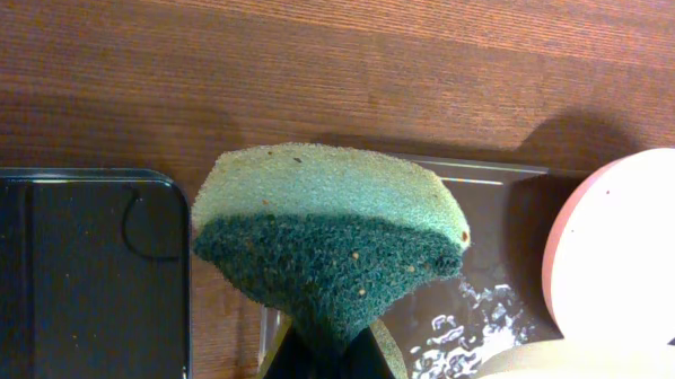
1. What's the z-distance of the green sponge @ column 332, row 216 from the camera? (Unit: cm)
around 7.0 cm
2. Between the spot at pixel column 112, row 132 and the spot at pixel column 461, row 102, which is at greater depth?
the spot at pixel column 461, row 102
3. Estimate depth: the spot at pixel column 613, row 93. (Unit: cm)
around 33.1 cm
4. distance camera the spot at pixel column 354, row 49
(Unit: cm)
around 26.8 cm
5. Give the 3D distance separating the green sponge @ column 332, row 216 and the spot at pixel column 461, row 102. (Unit: cm)
around 25.4 cm
6. What's farther from the viewpoint: the spot at pixel column 484, row 192 or the spot at pixel column 245, row 89?
the spot at pixel column 484, row 192
7. From the camera, how far is the spot at pixel column 419, row 16? (Unit: cm)
around 27.9 cm
8. Give me the direct distance from the spot at pixel column 419, row 16 to the spot at pixel column 245, row 89. (Unit: cm)
around 14.3 cm
